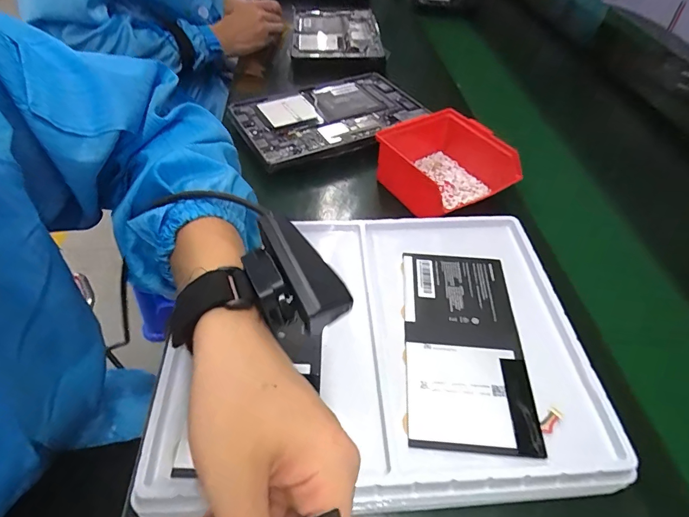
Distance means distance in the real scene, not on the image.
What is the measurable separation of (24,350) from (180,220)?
126 mm

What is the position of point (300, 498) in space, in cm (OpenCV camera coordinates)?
(-1.9, 10.3, 17.4)

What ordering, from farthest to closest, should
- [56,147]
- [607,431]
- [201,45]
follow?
[201,45] > [607,431] > [56,147]

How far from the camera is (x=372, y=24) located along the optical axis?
834 mm

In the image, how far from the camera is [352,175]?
20.28 inches

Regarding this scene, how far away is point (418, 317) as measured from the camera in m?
0.34

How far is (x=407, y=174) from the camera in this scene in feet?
1.44

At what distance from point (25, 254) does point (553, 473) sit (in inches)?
13.64

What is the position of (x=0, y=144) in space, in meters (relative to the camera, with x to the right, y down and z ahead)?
(-0.177, -0.058, 0.208)

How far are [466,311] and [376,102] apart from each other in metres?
0.39

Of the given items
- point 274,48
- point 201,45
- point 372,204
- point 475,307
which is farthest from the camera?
point 274,48

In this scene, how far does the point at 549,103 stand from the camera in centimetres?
96.0

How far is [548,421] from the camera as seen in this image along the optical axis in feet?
0.94

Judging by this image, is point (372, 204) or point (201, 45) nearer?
point (372, 204)

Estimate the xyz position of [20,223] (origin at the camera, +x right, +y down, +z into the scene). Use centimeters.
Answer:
(-17.9, -2.0, 22.4)

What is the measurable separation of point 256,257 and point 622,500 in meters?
0.30

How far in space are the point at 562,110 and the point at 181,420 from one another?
1017 mm

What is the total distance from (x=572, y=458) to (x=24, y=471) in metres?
0.35

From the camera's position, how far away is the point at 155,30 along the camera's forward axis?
645 mm

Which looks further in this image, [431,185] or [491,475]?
[431,185]

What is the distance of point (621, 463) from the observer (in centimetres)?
26.5

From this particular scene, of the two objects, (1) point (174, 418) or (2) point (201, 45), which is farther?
(2) point (201, 45)

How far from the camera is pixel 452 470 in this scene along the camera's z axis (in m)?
0.26
